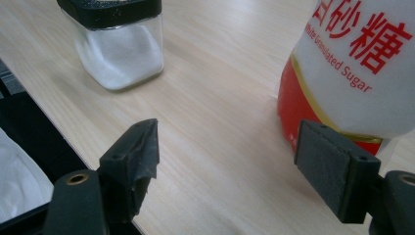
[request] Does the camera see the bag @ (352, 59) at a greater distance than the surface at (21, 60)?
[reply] No.
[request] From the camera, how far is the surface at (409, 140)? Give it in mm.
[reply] 213 mm.
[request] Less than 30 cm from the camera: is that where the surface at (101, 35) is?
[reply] Yes.
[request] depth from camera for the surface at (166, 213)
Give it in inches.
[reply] 6 in.
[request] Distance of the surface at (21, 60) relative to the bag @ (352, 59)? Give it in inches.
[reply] 12 in.
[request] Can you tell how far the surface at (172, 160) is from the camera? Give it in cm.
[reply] 17 cm.
